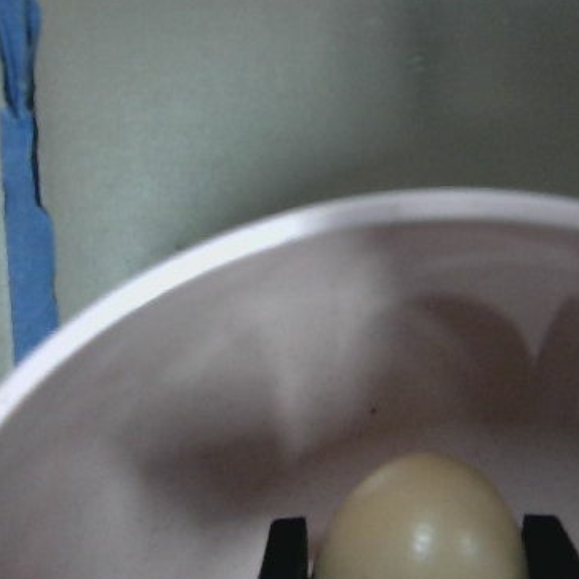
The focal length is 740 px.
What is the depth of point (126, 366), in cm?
10.9
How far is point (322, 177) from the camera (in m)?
0.153
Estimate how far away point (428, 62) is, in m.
0.148
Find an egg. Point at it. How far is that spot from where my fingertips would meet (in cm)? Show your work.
Where the fingertips would meet: at (413, 563), depth ≈ 16.0 cm
Egg: at (420, 570), depth ≈ 12.9 cm
Forward = object depth − fingertip depth = 12.9 − 16.0 = -3.1 cm
Right of the fingertips ≈ -0.1 cm
Down from the fingertips ≈ -1.0 cm
Total distance = √(forward² + right² + down²) = √((-3.1)² + (-0.1)² + (-1.0)²) = 3.3 cm
